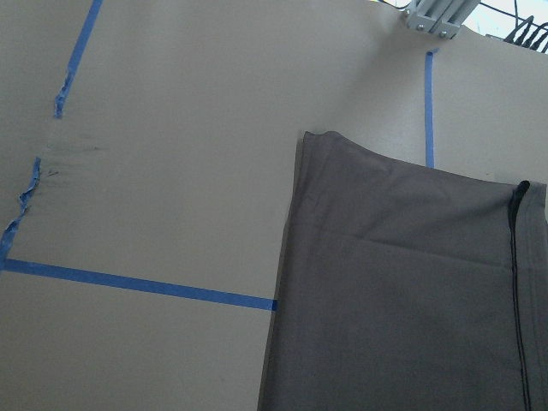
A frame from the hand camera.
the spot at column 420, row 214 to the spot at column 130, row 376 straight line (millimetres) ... 322
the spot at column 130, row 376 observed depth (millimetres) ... 324
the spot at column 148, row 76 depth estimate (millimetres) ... 421
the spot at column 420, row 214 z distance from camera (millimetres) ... 429
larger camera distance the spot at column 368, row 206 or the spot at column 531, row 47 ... spot at column 531, row 47
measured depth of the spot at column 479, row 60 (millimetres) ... 526
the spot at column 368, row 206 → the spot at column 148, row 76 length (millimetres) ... 270
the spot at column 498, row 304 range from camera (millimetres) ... 410
